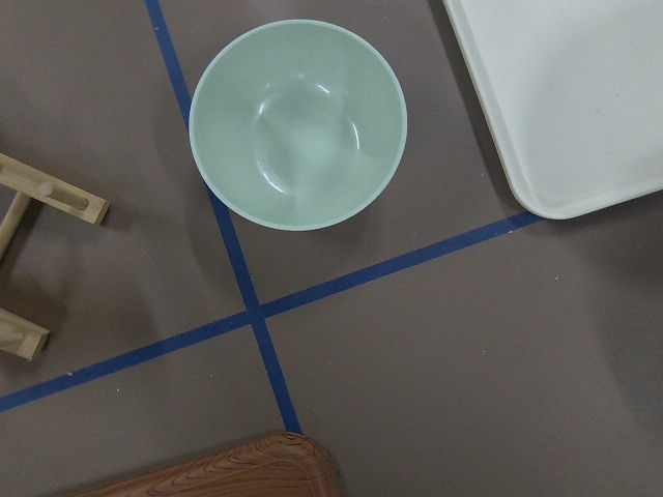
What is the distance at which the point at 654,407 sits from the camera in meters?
0.328

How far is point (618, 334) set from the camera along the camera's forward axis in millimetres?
334

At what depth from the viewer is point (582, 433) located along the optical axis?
1.074ft

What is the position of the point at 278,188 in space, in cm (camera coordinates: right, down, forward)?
(-3.7, -4.3, 33.6)

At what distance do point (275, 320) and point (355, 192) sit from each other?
10.7 cm

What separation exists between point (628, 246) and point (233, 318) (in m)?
0.284

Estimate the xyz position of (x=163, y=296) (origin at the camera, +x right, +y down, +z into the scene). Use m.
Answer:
(-0.120, 0.033, 0.343)

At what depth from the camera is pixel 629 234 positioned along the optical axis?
340 mm

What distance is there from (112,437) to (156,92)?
0.249m

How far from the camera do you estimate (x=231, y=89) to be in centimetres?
31.4

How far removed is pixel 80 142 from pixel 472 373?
12.92 inches

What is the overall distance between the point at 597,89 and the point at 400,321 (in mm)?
221

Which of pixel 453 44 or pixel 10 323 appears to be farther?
pixel 453 44

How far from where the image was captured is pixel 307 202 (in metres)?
0.332

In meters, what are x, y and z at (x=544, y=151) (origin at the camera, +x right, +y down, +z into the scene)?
(0.152, -0.071, 0.343)

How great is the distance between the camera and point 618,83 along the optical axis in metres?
0.349

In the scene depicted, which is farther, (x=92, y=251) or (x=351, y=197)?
(x=92, y=251)

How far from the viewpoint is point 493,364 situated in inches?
13.13

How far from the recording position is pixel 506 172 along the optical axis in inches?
13.26

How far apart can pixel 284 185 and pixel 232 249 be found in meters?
0.059

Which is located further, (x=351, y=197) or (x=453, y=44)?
(x=453, y=44)
